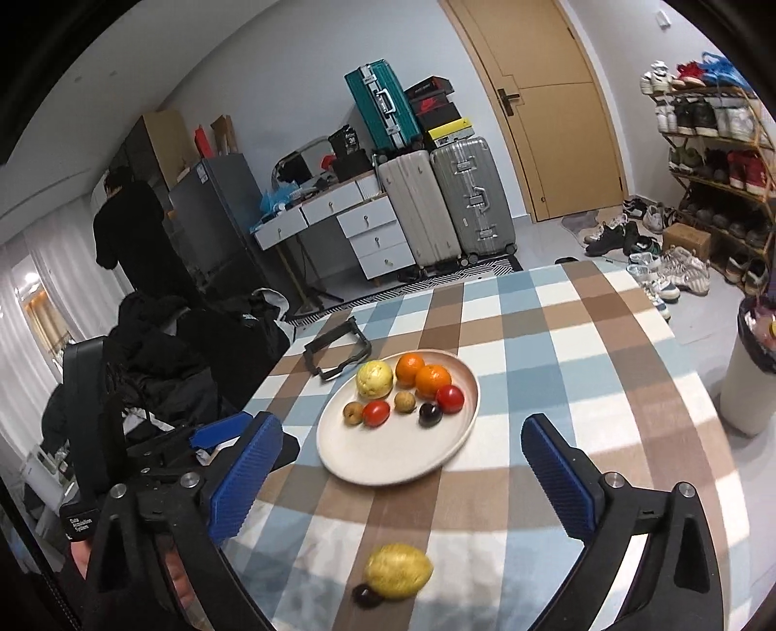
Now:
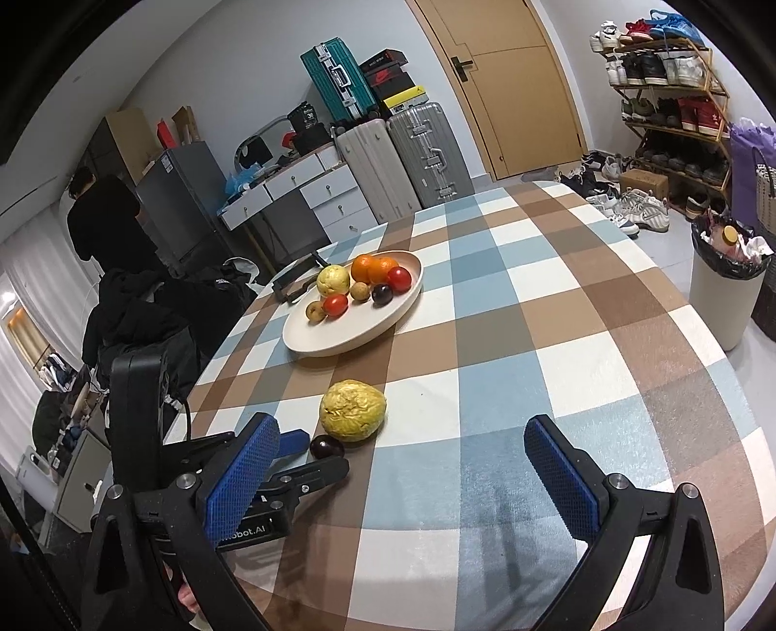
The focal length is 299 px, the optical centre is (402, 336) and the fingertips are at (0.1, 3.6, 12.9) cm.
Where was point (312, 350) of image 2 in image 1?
[350, 477]
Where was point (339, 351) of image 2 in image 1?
[380, 484]
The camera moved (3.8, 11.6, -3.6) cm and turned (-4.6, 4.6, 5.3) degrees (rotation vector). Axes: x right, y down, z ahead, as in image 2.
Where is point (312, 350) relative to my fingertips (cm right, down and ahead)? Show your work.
Same point in image 1: (350, 477)
Lens distortion: too large to triangulate
Estimated depth ~ 33.6 cm
Right of the camera ~ -10.5 cm
Down from the camera ~ 1.6 cm
Offset = (right, down, depth) - fingertips = (-10.5, 1.6, 33.6) - (0.1, 3.6, 12.9) = (-10.6, -2.0, 20.7) cm
Would closing now pinch that exact spot? no
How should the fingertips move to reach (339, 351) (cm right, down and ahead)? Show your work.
Same point in image 1: (380, 484)
Lens distortion: too large to triangulate
Estimated depth ~ 32.8 cm
Right of the camera = (x - centre x) * depth / focal length = (339 - 402) * 32.8 / 299 = -6.9 cm
Down from the camera = (y - centre y) * depth / focal length = (351 - 336) * 32.8 / 299 = 1.6 cm
Offset = (right, down, depth) - fingertips = (-6.9, 1.6, 32.8) - (0.1, 3.6, 12.9) = (-7.0, -2.0, 19.9) cm
Would closing now pinch that exact spot? no
